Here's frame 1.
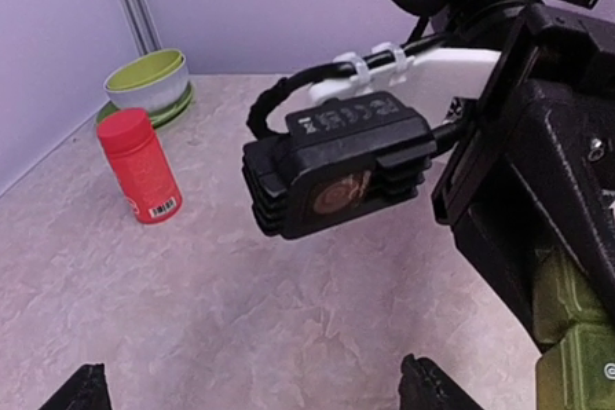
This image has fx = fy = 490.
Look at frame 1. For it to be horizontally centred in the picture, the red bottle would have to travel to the right.
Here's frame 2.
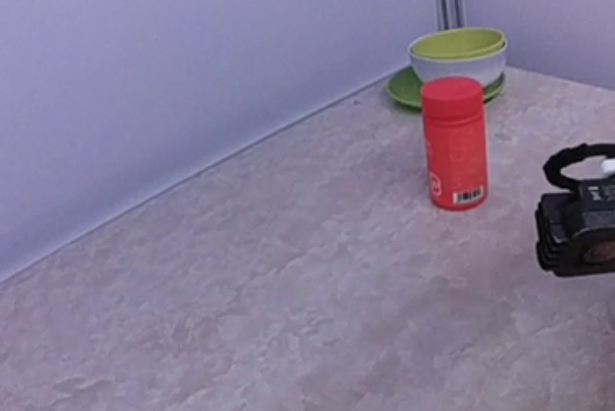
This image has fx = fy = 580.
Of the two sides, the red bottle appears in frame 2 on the right.
